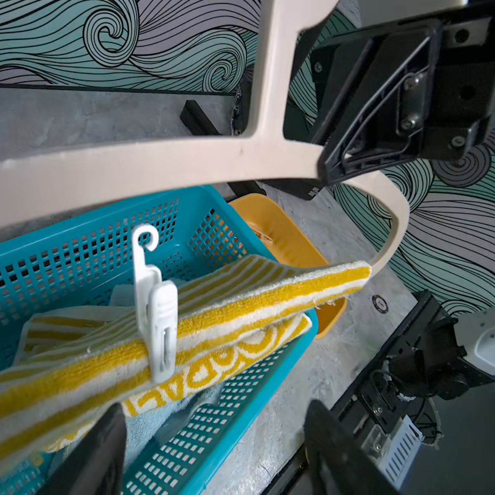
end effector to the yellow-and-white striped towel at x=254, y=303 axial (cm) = 6.8
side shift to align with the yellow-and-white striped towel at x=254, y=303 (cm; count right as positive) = +2.2
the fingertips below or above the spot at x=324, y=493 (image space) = above
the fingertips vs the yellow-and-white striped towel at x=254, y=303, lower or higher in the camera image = lower
